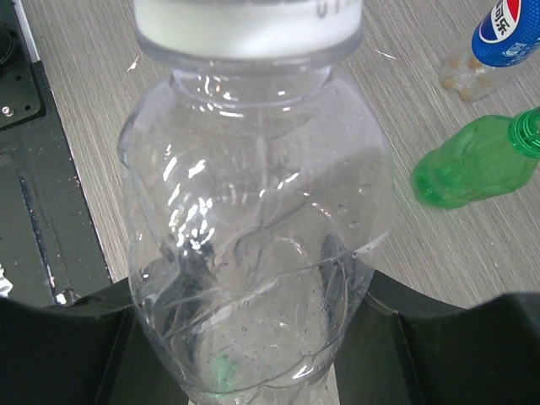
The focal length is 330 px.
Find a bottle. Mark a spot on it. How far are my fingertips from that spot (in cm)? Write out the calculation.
Where the fingertips would meet: pixel (265, 242), depth ~ 14.9 cm
Bottle: pixel (254, 152), depth ~ 35.3 cm
Forward = object depth - fingertip depth = 35.3 - 14.9 = 20.4 cm
Right of the fingertips ~ -1.5 cm
Down from the fingertips ~ -7.1 cm
Total distance = sqrt(forward**2 + right**2 + down**2) = sqrt(20.4**2 + (-1.5)**2 + (-7.1)**2) = 21.7 cm
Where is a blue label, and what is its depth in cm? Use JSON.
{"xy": [507, 37], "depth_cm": 26.5}
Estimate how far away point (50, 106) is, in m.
0.377
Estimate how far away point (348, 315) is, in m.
0.097
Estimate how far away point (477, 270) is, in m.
0.332
